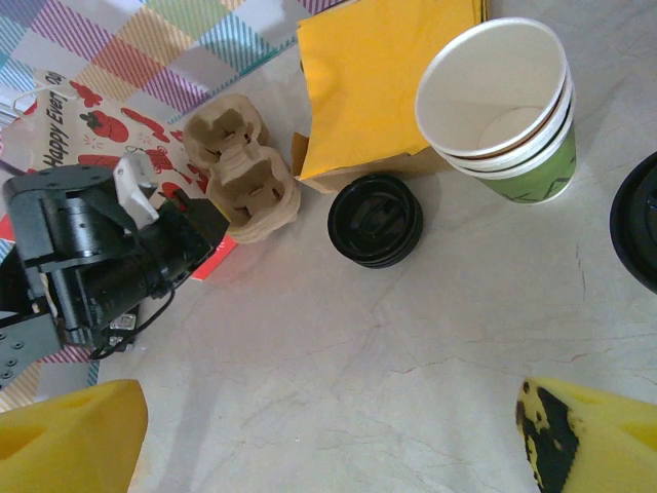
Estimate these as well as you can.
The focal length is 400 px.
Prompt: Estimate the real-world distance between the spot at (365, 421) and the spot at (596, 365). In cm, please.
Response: around 20.9 cm

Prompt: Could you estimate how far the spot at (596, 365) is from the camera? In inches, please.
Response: around 11.5 in

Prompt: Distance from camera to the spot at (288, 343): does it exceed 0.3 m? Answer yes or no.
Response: yes

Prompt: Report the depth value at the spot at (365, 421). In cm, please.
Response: around 39.9 cm

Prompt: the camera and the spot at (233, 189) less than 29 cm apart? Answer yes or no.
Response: no

